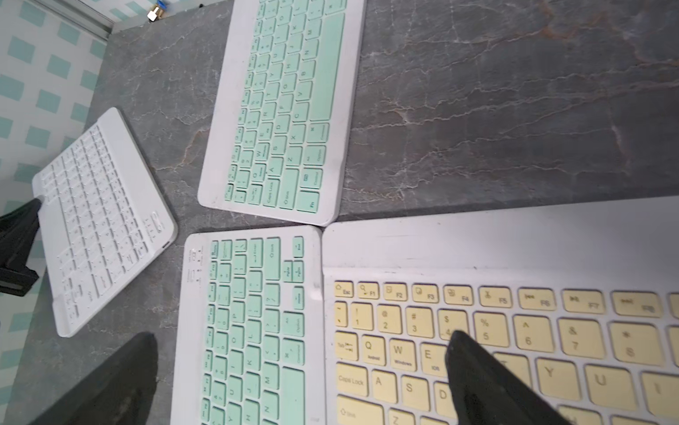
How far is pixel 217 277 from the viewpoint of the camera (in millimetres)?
253

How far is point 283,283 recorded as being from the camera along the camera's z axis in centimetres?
22.6

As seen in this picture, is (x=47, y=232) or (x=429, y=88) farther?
(x=47, y=232)

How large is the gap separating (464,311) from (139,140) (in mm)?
391

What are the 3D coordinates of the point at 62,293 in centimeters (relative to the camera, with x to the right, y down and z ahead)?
(-32.4, 8.9, 31.8)

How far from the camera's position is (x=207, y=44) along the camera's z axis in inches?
12.24

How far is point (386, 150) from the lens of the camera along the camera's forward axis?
0.21 m

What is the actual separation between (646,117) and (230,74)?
0.970ft

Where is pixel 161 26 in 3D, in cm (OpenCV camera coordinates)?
(-24.4, -23.7, 36.2)

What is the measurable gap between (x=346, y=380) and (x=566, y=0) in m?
0.24

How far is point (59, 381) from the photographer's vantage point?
14.06 inches

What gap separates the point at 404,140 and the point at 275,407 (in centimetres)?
19.4

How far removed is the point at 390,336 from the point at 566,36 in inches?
7.24

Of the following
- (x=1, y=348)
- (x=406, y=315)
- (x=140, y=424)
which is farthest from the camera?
(x=1, y=348)

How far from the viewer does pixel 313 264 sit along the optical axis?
0.22m

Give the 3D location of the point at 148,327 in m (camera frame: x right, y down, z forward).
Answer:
(-0.197, 0.109, 0.293)

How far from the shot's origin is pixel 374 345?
192 mm

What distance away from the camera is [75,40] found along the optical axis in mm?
453

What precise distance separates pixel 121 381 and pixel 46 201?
44.6cm

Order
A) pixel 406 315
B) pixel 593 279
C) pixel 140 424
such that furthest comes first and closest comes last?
pixel 406 315 → pixel 593 279 → pixel 140 424

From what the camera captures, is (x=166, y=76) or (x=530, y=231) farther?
(x=166, y=76)

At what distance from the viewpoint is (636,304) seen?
14.8 centimetres

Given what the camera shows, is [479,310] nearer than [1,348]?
Yes
